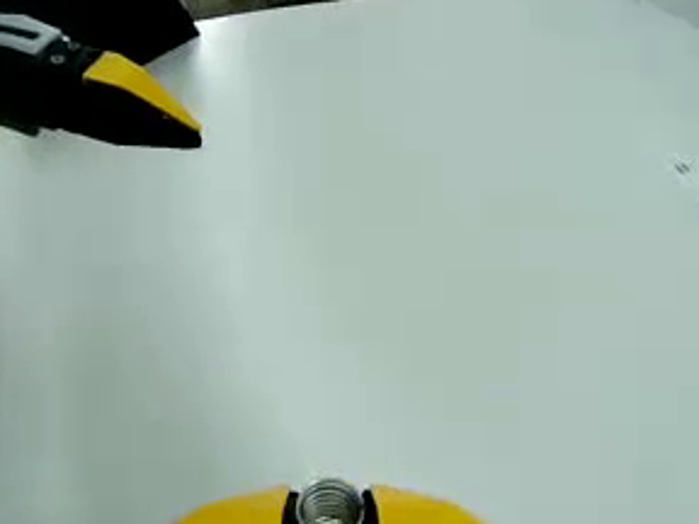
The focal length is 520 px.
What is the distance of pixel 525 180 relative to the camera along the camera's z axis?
35.3cm

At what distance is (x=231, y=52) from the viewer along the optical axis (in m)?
0.518

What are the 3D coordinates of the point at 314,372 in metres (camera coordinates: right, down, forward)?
(-0.017, 0.053, 0.240)

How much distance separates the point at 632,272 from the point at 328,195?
206mm

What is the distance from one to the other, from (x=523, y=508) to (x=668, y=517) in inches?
2.96

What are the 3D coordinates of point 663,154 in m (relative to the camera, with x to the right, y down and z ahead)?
(0.286, -0.096, 0.394)

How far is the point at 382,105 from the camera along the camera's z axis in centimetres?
42.7

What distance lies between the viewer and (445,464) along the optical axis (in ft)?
0.680

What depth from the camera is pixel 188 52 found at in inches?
20.71

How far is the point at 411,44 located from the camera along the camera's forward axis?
0.532 meters

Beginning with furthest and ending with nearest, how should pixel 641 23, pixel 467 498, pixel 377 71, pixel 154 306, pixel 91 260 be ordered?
pixel 641 23 > pixel 377 71 > pixel 91 260 > pixel 154 306 > pixel 467 498

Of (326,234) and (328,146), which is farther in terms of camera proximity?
(328,146)

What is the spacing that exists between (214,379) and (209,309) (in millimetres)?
45

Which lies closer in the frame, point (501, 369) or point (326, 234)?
point (501, 369)

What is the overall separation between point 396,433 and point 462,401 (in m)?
0.035

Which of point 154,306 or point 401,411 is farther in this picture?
point 154,306

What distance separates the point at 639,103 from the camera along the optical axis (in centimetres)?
46.7

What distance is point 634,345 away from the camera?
251 millimetres

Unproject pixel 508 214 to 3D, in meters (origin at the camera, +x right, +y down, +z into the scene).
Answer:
(0.105, -0.031, 0.327)

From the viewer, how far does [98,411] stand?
219 mm

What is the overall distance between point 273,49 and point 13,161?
0.973 feet

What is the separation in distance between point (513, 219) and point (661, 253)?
110 millimetres

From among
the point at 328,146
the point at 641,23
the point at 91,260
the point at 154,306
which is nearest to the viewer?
the point at 154,306
